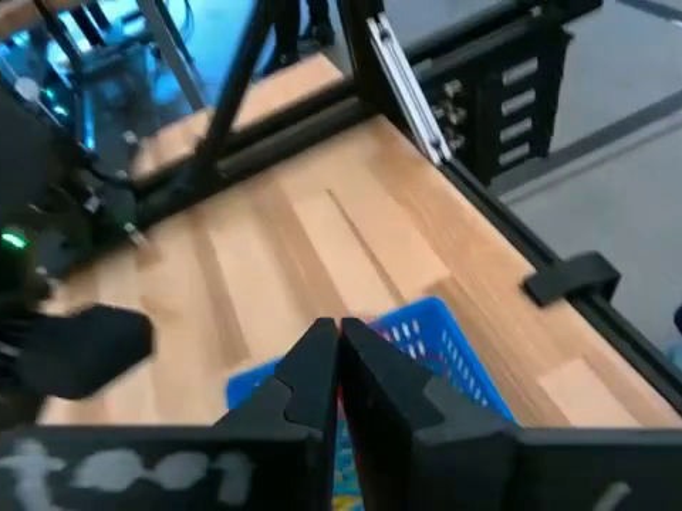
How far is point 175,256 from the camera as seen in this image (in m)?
0.47

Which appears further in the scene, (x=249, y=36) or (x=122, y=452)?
(x=249, y=36)

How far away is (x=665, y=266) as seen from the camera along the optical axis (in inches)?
49.14

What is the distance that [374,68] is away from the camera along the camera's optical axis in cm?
48.9

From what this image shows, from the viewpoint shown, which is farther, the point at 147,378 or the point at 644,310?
the point at 644,310

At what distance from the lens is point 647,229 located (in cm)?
132.7

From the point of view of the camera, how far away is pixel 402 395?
0.07m

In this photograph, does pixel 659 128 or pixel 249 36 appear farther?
pixel 659 128

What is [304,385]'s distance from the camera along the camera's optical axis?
71 mm

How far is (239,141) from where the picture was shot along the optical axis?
0.54m

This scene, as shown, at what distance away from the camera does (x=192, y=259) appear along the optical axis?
18.24 inches

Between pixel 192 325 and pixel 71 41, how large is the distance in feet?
9.66

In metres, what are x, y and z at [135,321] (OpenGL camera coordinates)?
(-0.108, -0.035, -0.231)

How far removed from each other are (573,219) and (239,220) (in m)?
1.21

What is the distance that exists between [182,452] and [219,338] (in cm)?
37.6

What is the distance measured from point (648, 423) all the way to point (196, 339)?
329mm

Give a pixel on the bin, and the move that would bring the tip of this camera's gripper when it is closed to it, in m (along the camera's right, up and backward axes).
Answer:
(431, 342), offset (0.060, -0.039, -0.206)

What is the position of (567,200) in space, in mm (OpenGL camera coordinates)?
(677, 164, -1446)
